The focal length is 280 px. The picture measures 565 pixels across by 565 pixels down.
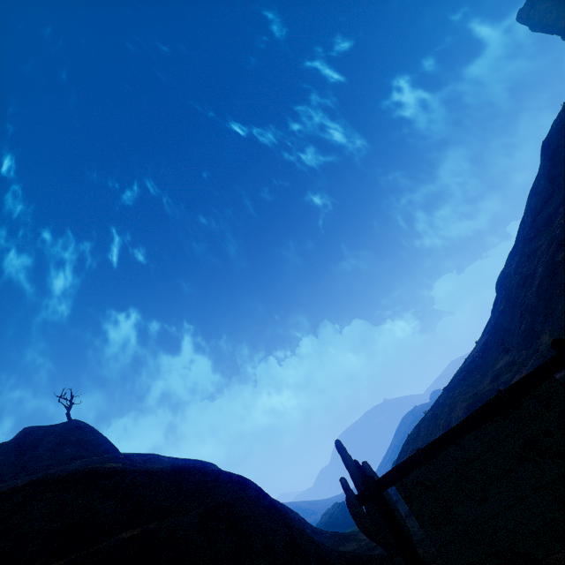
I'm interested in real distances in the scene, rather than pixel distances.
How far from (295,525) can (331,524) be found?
74.7 metres

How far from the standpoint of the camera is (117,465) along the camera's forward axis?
1090 centimetres

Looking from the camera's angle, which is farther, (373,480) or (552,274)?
(552,274)

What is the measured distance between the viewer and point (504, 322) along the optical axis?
33281mm

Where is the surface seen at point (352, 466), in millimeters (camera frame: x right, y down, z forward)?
(2688, 7050, 10820)

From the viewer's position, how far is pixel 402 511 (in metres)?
25.3

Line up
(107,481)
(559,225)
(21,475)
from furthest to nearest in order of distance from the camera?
(559,225) → (21,475) → (107,481)

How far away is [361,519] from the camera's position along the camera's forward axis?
31.0 ft

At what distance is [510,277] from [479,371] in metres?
13.1

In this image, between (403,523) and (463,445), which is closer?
(463,445)

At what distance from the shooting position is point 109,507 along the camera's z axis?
25.5 ft

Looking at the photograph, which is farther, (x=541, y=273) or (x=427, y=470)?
(x=541, y=273)

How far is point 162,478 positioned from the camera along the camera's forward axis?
30.9 feet

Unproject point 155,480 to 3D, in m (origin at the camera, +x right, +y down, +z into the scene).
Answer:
(-4.18, 6.53, 9.31)

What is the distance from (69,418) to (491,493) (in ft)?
130

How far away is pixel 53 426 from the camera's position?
2811cm

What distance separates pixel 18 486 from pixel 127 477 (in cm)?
282

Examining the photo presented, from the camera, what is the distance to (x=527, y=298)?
25.7 m

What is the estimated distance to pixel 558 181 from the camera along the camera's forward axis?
30.9 metres

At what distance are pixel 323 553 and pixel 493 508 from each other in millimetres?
7328

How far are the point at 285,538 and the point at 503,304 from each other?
39.7 m

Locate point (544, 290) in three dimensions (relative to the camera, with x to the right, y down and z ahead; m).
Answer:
(20.30, 0.65, 21.91)

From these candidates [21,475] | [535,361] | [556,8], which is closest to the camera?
[535,361]
